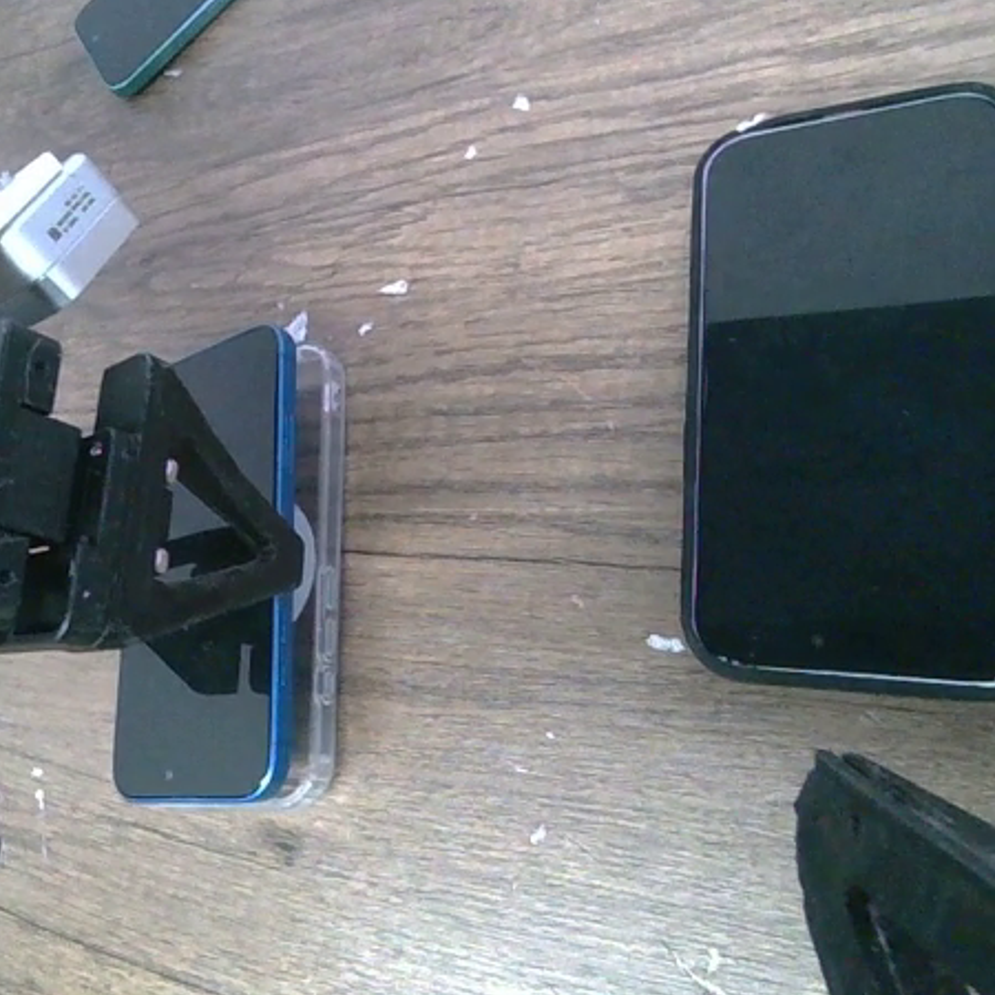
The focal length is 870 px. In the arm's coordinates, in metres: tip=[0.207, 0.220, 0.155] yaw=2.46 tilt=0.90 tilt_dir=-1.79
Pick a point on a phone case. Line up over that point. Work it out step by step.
Phone case: at (819, 679)
Going straight down, the gripper lands at: (672, 804)
Error right in the image ≈ 0.038 m
Error up in the image ≈ 0.027 m
Image right, in the arm's axes = (cos(yaw), sin(yaw)) = (cos(2.46), sin(2.46)) = (-0.777, 0.630)
Image up, in the arm's axes = (-sin(yaw), cos(yaw)) = (-0.630, -0.777)
Move = error right × image right + error up × image up = 0.038 × (-0.777, 0.630) + 0.027 × (-0.630, -0.777) = (-0.047, 0.003) m
Goal = tip + move = (0.207, 0.220) + (-0.047, 0.003) = (0.160, 0.223) m
Length of the move = √((-0.047)² + 0.003²) = 0.047 m
Lined up already (within 0.02 m)? 0.047 ≥ 0.02, so no
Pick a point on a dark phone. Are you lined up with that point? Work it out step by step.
Dark phone: at (204, 717)
Going straight down, the gripper lands at: (672, 804)
Error right in the image ≈ -0.126 m
Error up in the image ≈ 0.024 m
Image right, in the arm's axes = (cos(yaw), sin(yaw)) = (cos(2.46), sin(2.46)) = (-0.777, 0.630)
Image up, in the arm's axes = (-sin(yaw), cos(yaw)) = (-0.630, -0.777)
Move = error right × image right + error up × image up = -0.126 × (-0.777, 0.630) + 0.024 × (-0.630, -0.777) = (0.083, -0.098) m
Goal = tip + move = (0.207, 0.220) + (0.083, -0.098) = (0.290, 0.122) m
Length of the move = √(0.083² + (-0.098)²) = 0.128 m
Lined up (within 0.02 m)? 0.128 ≥ 0.02, so no
